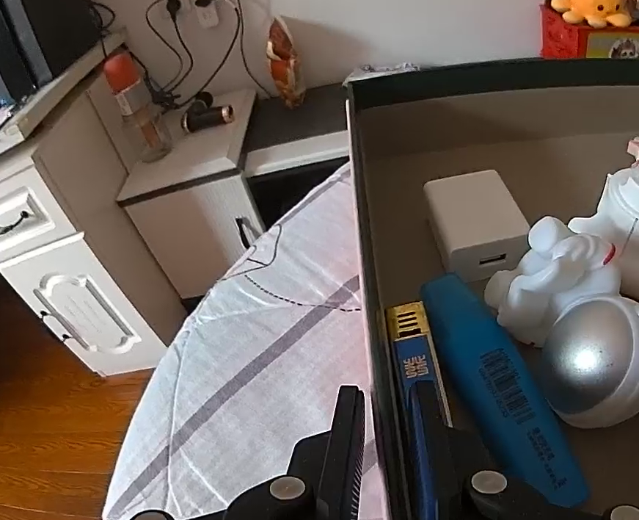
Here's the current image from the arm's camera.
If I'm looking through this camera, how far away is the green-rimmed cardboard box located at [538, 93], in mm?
232 mm.

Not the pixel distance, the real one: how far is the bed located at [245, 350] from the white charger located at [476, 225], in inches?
4.5 in.

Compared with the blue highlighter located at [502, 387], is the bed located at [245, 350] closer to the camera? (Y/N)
N.

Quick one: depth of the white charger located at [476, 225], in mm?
182 mm.

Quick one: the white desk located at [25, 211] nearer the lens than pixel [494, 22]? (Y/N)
Y.

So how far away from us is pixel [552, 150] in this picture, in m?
0.242 m.

